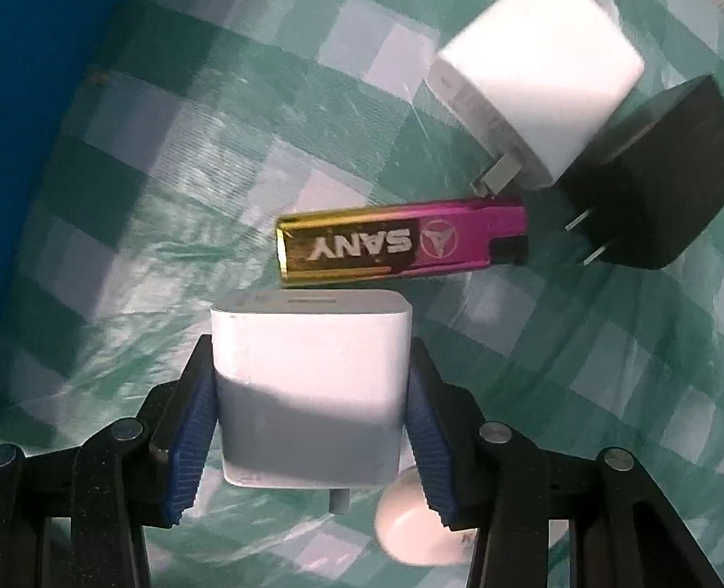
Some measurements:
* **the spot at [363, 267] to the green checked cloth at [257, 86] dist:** 69 millimeters.
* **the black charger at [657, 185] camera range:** 100 millimeters.
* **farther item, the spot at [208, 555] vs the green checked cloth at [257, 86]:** The spot at [208, 555].
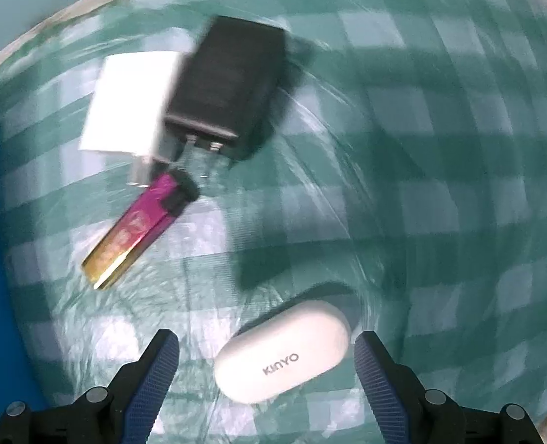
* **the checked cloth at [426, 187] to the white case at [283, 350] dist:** 120 millimeters.
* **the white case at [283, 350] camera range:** 136 millimeters.
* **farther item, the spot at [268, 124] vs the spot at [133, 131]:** The spot at [268, 124].
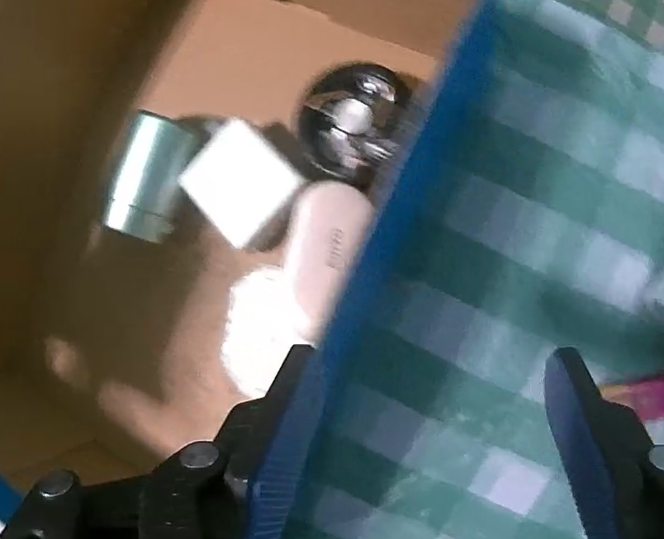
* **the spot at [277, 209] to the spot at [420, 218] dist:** 69 millimeters.
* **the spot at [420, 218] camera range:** 245 millimeters.
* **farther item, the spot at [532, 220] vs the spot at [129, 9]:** The spot at [129, 9].
